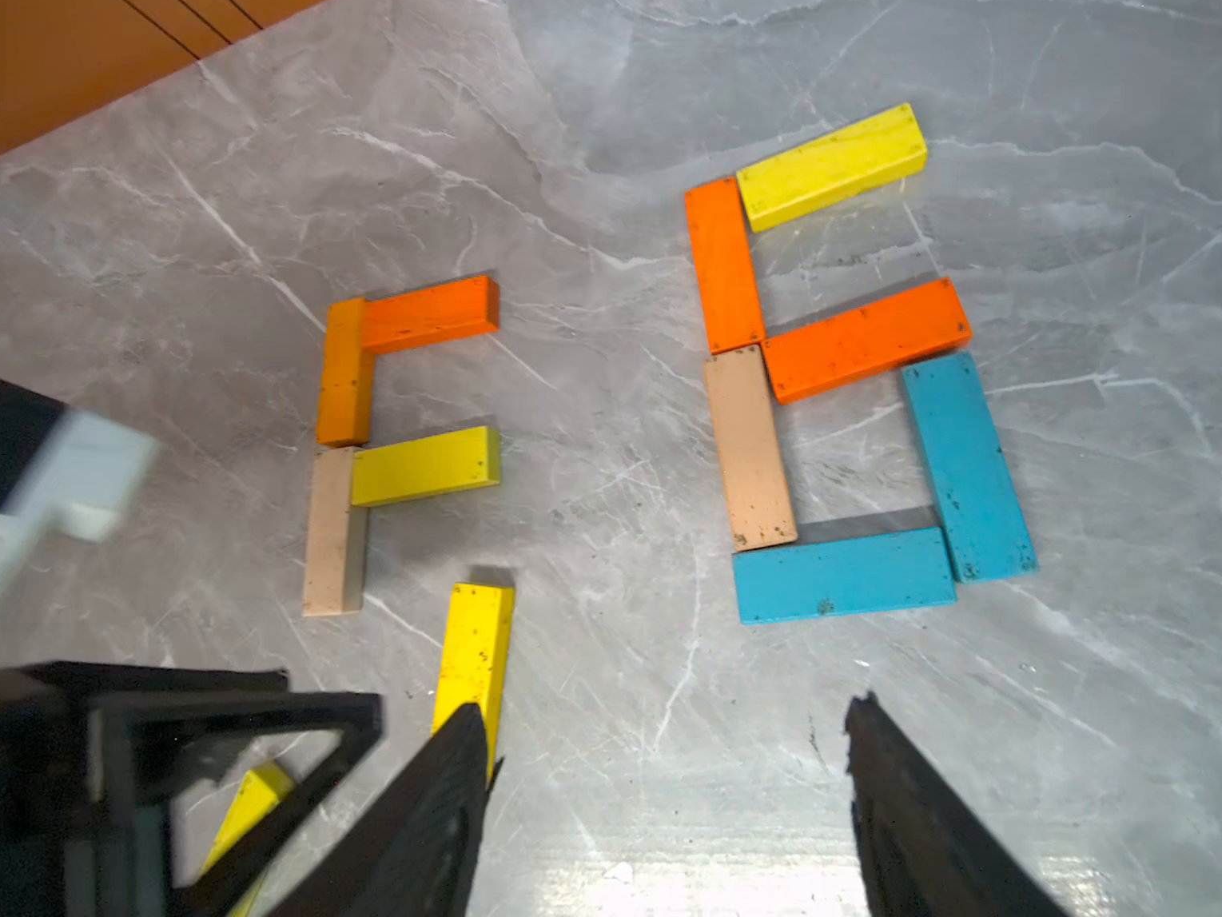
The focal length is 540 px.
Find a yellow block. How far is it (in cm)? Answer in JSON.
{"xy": [873, 152], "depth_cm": 27.2}
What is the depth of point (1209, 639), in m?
0.208
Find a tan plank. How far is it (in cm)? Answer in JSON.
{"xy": [762, 522], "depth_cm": 24.8}
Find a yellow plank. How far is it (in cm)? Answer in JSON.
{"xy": [474, 655], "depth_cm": 27.6}
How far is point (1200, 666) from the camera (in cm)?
20.7
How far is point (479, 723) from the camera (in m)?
0.092
